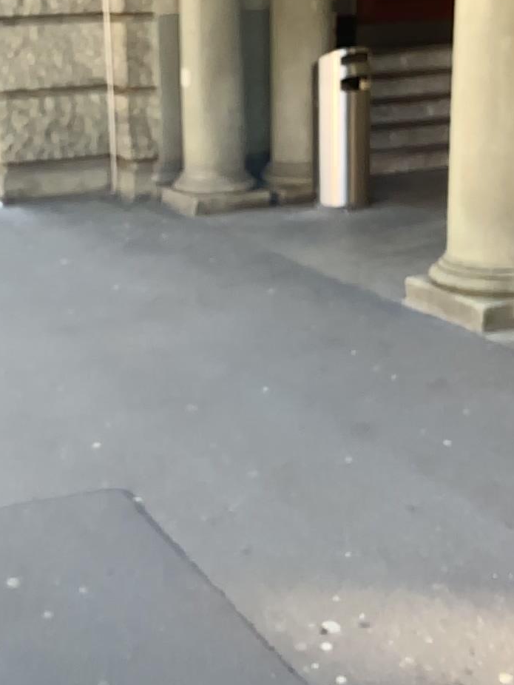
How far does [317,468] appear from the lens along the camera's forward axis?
398 cm

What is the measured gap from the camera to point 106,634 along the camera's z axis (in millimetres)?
3007

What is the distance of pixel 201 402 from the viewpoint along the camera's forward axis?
454cm

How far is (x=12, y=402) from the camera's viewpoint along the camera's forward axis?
4.52 m

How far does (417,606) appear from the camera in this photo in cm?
318

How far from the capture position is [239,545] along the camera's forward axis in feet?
11.4

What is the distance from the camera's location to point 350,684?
9.44 feet
